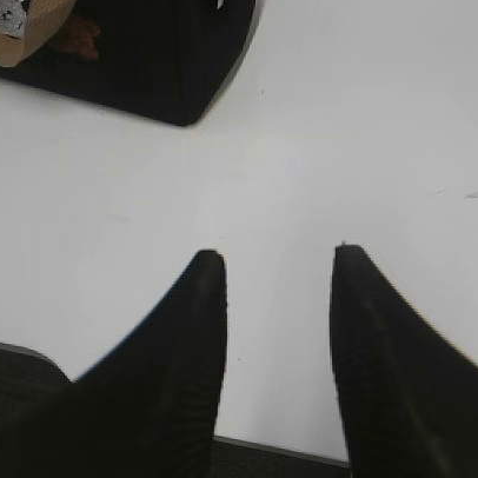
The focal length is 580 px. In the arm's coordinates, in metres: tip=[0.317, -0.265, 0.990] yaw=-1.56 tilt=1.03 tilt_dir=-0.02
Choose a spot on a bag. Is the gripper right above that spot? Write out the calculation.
Bag: at (133, 8)
Going straight down, the gripper lands at: (253, 459)
Offset right in the image ≈ -0.077 m
Offset up in the image ≈ 0.230 m
Image right, in the arm's axes = (cos(yaw), sin(yaw)) = (cos(-1.56), sin(-1.56)) = (0.011, -1.000)
Image up, in the arm's axes = (-sin(yaw), cos(yaw)) = (1.000, 0.011)
Move = offset right · image right + offset up · image up = -0.077 · (0.011, -1.000) + 0.230 · (1.000, 0.011) = (0.229, 0.080) m
Target = tip + move = (0.317, -0.265) + (0.229, 0.080) = (0.546, -0.185) m
Length of the move = √(0.229² + 0.080²) = 0.243 m
Lined up (within 0.02 m)? 0.243 ≥ 0.02, so no
